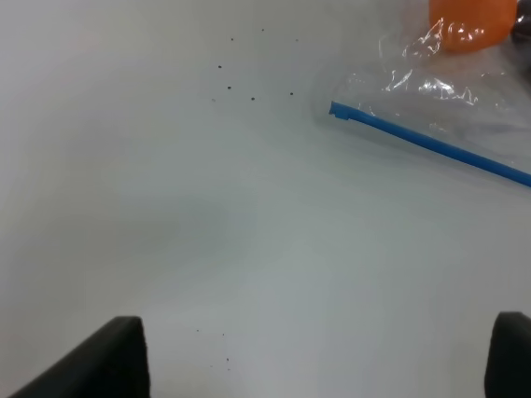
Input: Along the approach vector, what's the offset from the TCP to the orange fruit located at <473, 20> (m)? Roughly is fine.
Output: about 0.41 meters
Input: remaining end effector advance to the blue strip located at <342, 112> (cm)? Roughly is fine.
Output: about 37 centimeters
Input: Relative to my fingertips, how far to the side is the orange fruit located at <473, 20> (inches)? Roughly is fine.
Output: right by 6 inches
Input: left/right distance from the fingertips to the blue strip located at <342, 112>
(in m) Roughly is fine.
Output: right by 0.03 meters
